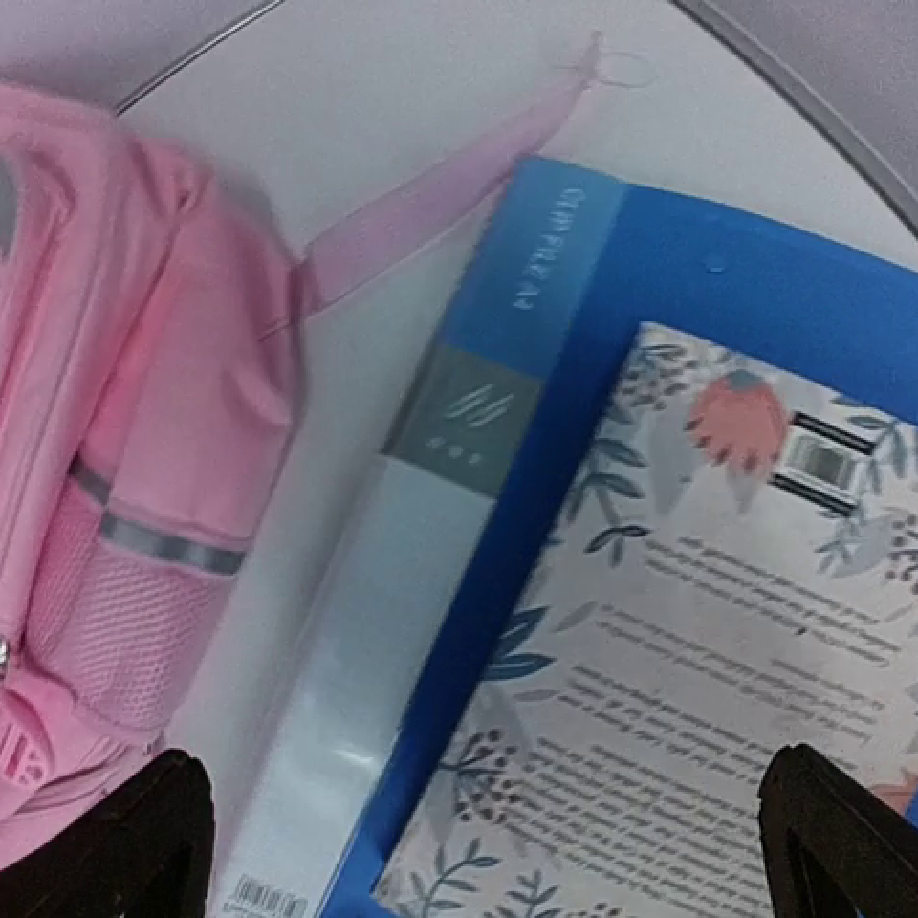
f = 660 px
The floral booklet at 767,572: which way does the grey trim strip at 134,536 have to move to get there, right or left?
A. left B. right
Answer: B
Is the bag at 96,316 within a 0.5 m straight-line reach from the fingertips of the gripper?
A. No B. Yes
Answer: B
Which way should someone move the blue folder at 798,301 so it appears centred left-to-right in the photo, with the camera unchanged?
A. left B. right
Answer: A
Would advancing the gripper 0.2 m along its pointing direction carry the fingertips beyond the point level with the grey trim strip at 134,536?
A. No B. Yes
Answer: B
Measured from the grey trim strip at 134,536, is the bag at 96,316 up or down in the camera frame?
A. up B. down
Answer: A
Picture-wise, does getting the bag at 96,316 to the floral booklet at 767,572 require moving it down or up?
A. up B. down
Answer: B
